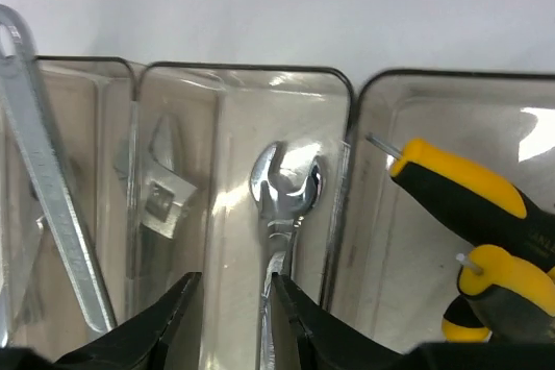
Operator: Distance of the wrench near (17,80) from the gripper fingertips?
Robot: The straight-line distance between the gripper tips and the wrench near (17,80) is 4.8 in.
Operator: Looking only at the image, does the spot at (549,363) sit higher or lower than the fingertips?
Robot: In the image, the spot at (549,363) appears lower than the fingertips.
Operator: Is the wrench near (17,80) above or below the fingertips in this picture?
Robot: The wrench near (17,80) appears above the fingertips in the picture.
